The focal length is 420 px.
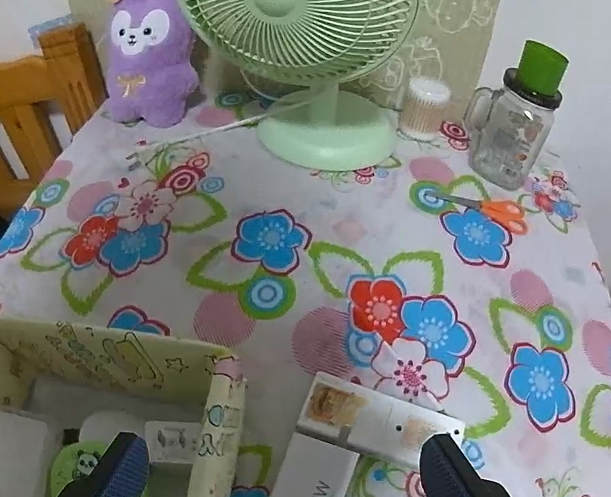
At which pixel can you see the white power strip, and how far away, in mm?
(381,415), 275 mm

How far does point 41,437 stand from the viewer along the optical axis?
217 mm

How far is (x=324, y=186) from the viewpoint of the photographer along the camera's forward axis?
18.06 inches

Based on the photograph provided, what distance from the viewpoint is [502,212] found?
455mm

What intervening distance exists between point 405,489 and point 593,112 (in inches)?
23.80

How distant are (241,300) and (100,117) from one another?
1.346ft

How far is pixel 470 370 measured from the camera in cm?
32.3

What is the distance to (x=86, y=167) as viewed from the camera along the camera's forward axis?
47.9 cm

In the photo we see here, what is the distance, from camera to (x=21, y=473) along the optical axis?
0.20m

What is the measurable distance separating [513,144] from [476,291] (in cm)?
19.5

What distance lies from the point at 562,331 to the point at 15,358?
1.626ft

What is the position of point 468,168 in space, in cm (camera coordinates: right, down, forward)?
(21.0, -11.1, 50.7)

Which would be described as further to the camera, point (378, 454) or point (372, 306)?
point (372, 306)

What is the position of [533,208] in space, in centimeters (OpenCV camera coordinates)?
(28.8, -6.2, 47.0)

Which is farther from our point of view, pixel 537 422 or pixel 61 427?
pixel 537 422

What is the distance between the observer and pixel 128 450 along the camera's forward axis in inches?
3.60

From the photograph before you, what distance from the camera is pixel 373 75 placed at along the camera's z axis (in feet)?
1.84

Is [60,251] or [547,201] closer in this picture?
[60,251]
